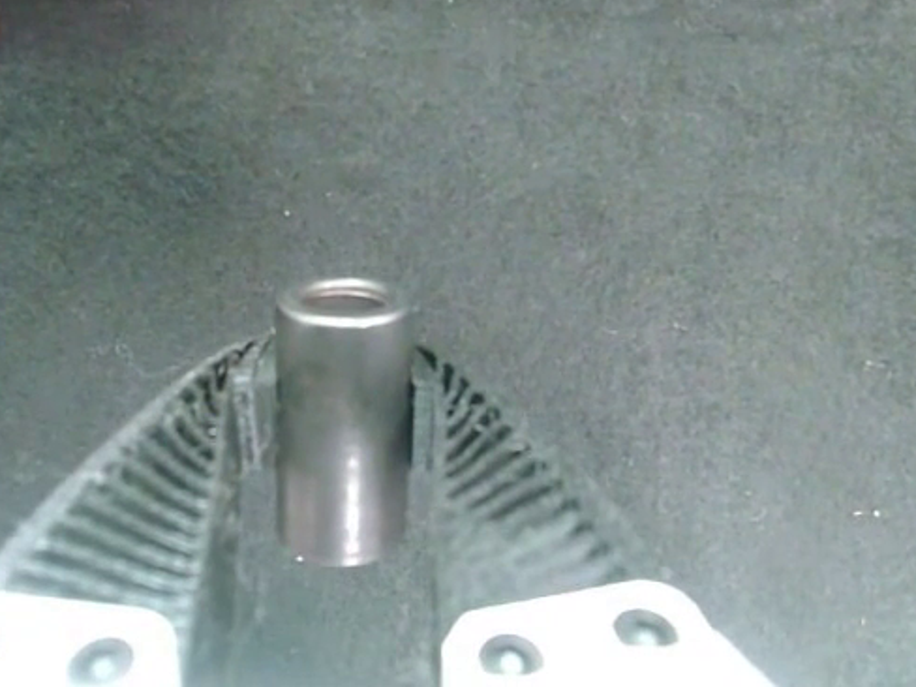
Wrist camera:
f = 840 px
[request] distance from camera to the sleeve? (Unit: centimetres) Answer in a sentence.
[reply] Relative to the camera, the sleeve sits at a depth of 11.6 centimeters.
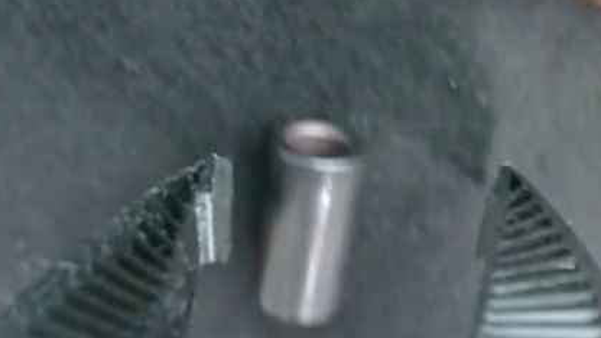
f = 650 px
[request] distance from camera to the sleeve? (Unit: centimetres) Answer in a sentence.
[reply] Relative to the camera, the sleeve sits at a depth of 12.1 centimeters.
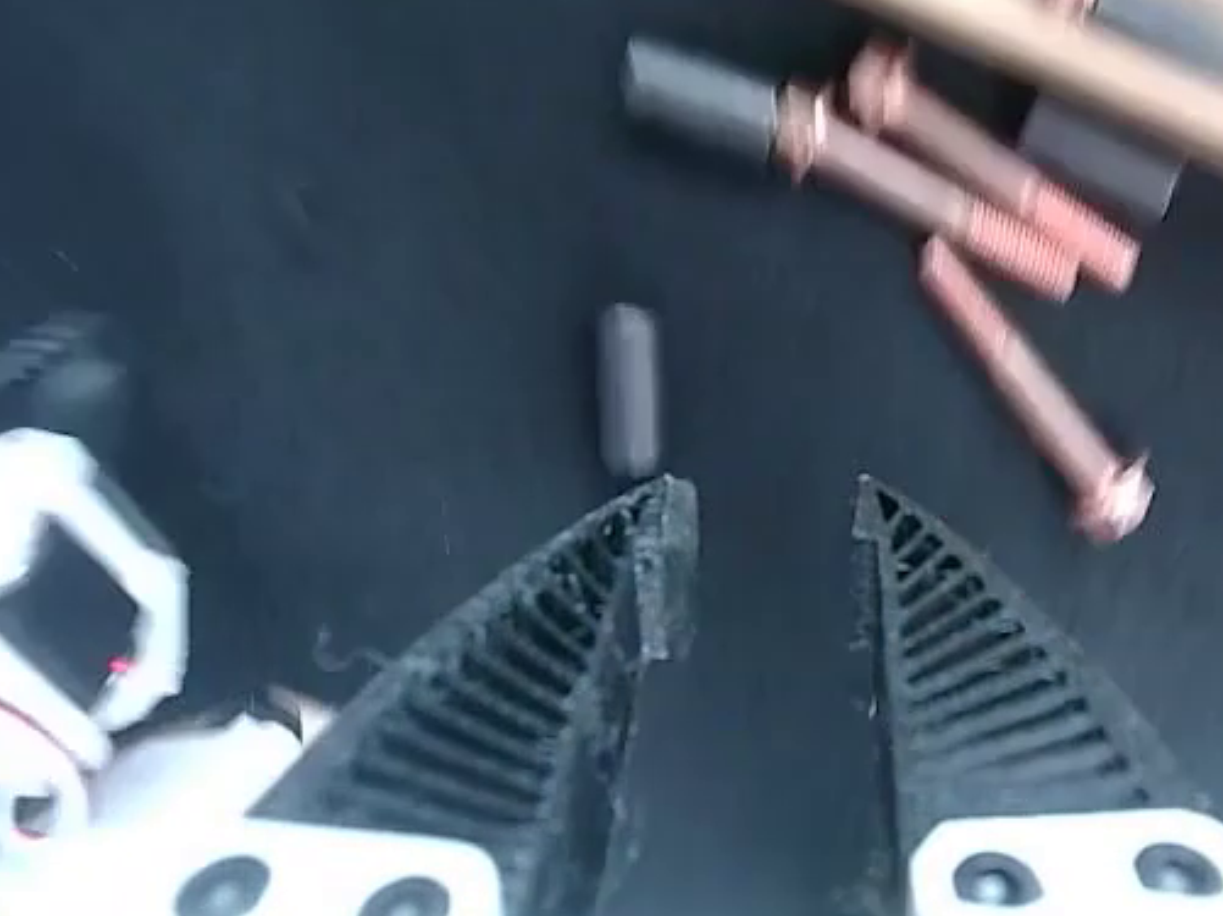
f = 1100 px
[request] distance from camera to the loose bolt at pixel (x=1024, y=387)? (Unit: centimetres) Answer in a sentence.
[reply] Relative to the camera, the loose bolt at pixel (x=1024, y=387) sits at a depth of 25.3 centimeters.
